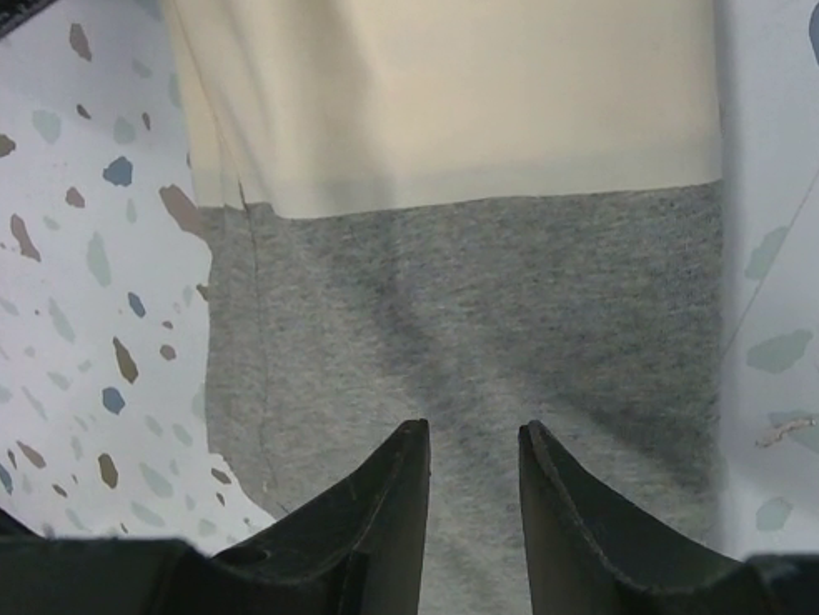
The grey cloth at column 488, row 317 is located 37 millimetres from the end effector's fingertips.
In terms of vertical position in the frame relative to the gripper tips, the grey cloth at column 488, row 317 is further up.
